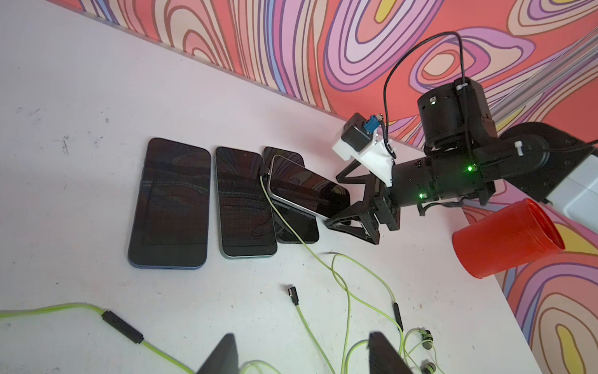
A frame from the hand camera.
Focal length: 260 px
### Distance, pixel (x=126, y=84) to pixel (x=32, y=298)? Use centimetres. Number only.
25.4

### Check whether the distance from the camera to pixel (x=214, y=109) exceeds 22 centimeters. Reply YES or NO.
YES

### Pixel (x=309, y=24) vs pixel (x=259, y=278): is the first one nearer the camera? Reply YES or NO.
NO

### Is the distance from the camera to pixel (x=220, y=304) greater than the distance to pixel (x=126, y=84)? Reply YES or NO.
NO

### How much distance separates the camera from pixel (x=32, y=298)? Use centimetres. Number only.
20.0

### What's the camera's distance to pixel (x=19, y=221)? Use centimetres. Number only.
22.1

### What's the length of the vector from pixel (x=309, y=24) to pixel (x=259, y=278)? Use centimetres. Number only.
41.0

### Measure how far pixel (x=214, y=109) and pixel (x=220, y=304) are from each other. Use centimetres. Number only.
27.1

